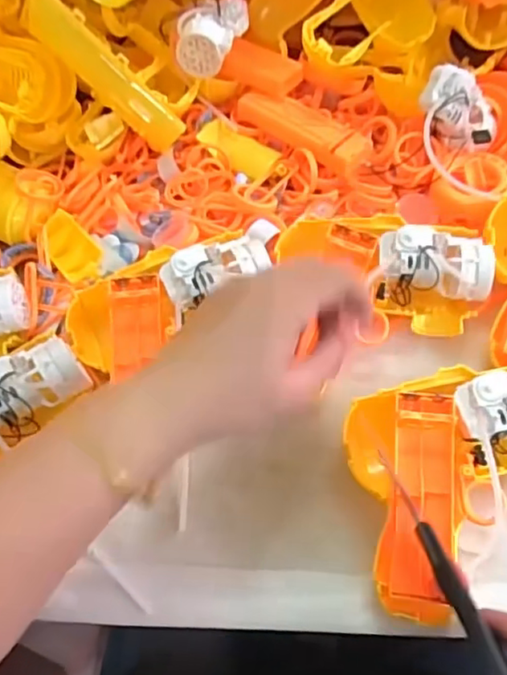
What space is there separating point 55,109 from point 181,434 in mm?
312

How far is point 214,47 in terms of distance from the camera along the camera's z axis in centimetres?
42.2

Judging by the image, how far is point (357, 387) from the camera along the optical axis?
374 millimetres

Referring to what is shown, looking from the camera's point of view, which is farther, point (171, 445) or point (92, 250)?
point (92, 250)

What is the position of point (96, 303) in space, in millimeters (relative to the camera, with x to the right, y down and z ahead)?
(-106, -23, 388)

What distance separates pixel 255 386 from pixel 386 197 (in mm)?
221

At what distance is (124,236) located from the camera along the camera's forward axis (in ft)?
1.375

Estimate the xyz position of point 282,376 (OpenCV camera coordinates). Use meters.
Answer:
(0.013, 0.018, 0.259)

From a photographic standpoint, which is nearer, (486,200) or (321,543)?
(321,543)

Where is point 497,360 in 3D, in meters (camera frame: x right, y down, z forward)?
(0.150, 0.014, 0.349)

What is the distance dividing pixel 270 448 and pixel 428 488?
0.093 meters

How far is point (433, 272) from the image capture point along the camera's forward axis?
35.4 centimetres

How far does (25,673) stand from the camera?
0.905 metres

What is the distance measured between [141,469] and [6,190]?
0.288 meters

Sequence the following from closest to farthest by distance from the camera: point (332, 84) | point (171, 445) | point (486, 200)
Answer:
1. point (171, 445)
2. point (486, 200)
3. point (332, 84)

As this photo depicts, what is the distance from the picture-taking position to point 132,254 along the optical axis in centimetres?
40.8

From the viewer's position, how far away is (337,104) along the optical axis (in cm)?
47.3

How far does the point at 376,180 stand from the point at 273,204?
7.7 cm

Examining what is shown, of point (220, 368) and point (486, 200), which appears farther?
point (486, 200)

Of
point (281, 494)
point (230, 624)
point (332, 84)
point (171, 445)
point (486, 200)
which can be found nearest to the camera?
point (171, 445)

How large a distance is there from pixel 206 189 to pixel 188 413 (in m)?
0.236

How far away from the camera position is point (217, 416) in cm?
25.8

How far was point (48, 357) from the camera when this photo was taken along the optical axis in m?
0.335
